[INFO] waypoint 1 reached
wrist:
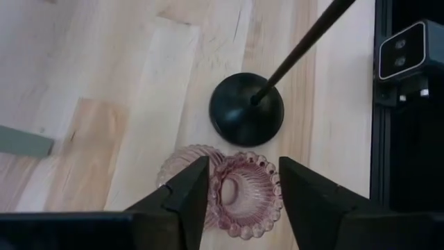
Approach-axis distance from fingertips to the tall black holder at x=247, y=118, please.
Approx. 0.111 m.
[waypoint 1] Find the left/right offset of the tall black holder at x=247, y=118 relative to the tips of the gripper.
I'd say 0.013 m right.
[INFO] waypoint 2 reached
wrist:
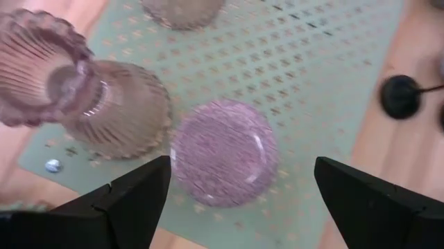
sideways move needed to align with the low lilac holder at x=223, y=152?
0.010 m left to line up with the low lilac holder at x=223, y=152.
